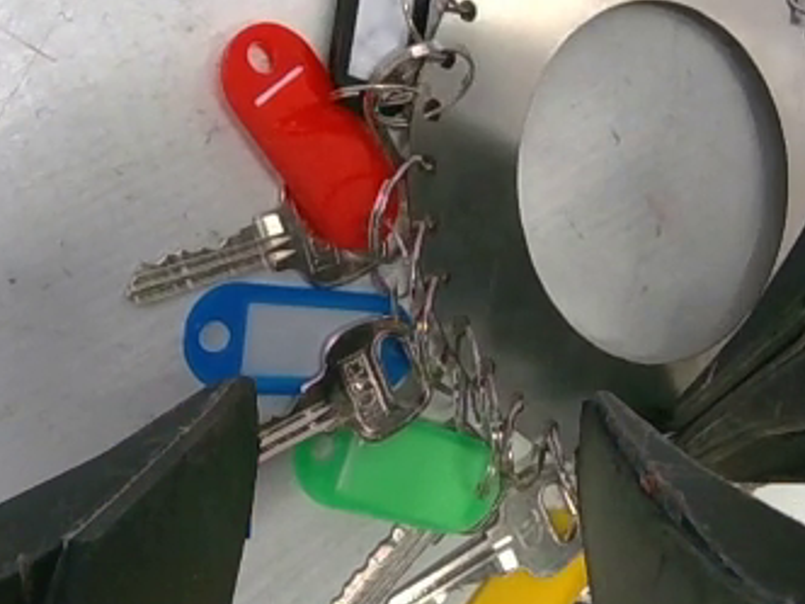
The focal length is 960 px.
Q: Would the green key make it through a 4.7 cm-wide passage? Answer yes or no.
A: yes
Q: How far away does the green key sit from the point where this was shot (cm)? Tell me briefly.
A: About 20.5 cm.
